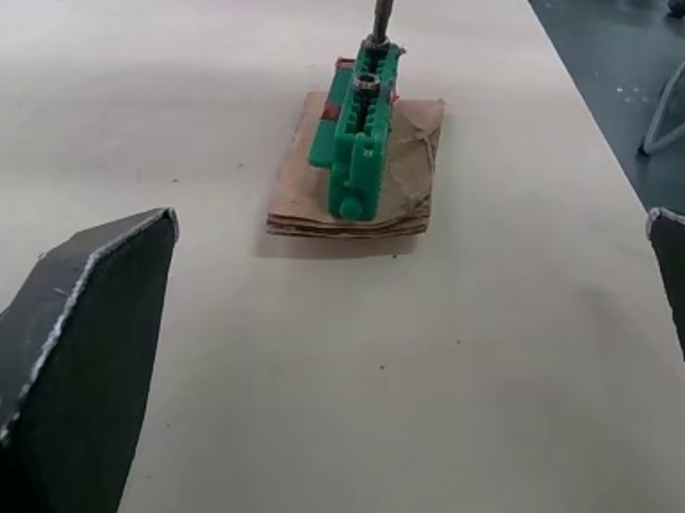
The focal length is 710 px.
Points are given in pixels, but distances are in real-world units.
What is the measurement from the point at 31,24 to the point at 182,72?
0.046 m

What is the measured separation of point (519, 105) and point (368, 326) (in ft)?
0.245

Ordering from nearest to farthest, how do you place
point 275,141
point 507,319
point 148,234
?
1. point 148,234
2. point 507,319
3. point 275,141

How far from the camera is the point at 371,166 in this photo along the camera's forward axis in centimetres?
11.6

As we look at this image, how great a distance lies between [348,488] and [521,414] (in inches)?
1.06

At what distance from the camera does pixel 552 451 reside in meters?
0.098

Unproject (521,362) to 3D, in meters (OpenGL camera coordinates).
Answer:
(0.027, -0.016, -0.108)

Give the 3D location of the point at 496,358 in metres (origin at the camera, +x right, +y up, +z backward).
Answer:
(0.023, -0.015, -0.108)

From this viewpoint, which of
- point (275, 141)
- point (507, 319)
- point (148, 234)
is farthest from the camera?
point (275, 141)

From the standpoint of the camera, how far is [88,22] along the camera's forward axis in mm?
177

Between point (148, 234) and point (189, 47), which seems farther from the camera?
point (189, 47)

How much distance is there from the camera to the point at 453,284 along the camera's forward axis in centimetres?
11.8

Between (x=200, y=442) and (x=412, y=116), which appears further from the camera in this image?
(x=412, y=116)

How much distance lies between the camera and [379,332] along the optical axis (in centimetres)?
11.1

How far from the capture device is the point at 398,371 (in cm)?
10.6

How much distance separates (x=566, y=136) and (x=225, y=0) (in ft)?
0.327

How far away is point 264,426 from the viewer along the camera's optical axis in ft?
0.325

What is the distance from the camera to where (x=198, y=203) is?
130 millimetres

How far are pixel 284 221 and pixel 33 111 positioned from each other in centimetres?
6.5

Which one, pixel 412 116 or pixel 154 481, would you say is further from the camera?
pixel 412 116

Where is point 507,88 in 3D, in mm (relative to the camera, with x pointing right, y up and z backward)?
(39, 40, -164)

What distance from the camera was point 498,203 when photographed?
0.133 meters
